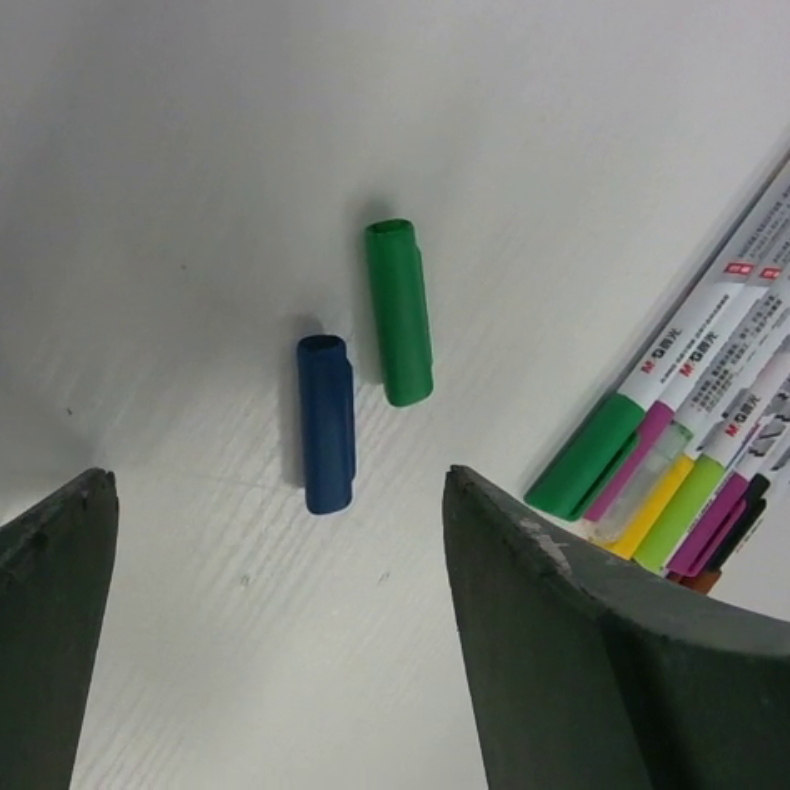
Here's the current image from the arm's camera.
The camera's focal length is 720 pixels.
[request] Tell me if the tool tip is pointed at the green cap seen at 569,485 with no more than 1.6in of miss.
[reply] No.
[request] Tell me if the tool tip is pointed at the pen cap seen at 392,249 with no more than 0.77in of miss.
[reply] No.
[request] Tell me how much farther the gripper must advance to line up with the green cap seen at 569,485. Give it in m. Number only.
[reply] 0.028
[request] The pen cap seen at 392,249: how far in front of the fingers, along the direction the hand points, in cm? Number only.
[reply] 3.9
